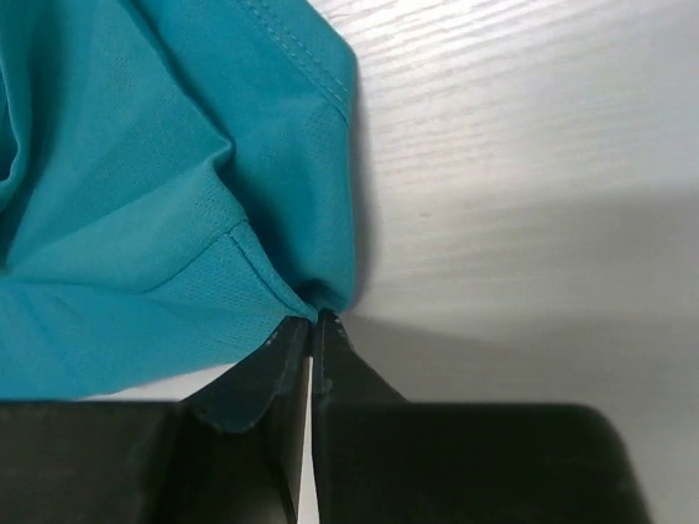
dist point 693,312 to the cloth at 123,153 in centimetres? Leave out the unit. 17.6
What's nearer the camera in this picture, the cloth at 123,153 or point 653,241? point 653,241
Can you tell if point 693,312 is more than 27 cm away from the camera? No.
Which sits further from the lens, point 577,105 or point 269,8? point 269,8
Give the depth of point 532,283 relative to the camera. (in centimetres) Leave out the unit. 13.2
Is point 671,352 nearer than 7 cm to the camera or not? No.
Report the depth value at point 481,335. (in centimetres) Leave out the unit. 14.1
